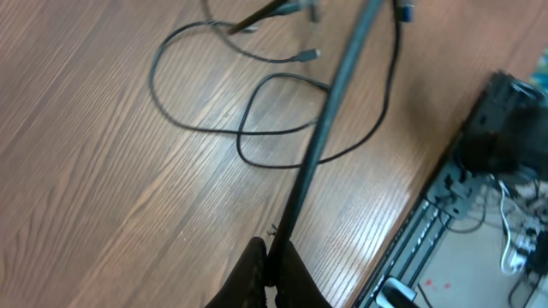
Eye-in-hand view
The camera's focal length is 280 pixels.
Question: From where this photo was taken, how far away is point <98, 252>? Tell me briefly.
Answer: It's 41.9 cm away.

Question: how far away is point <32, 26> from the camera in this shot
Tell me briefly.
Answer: Estimated at 43.4 cm.

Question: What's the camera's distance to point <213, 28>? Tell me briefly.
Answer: Roughly 44.9 cm.

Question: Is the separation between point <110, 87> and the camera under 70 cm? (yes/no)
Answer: Yes

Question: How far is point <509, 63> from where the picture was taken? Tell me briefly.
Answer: That's 47.4 cm.

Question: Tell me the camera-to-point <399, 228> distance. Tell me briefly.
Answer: About 44.7 cm from the camera.

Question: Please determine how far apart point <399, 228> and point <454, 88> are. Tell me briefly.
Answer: It's about 25.3 cm.

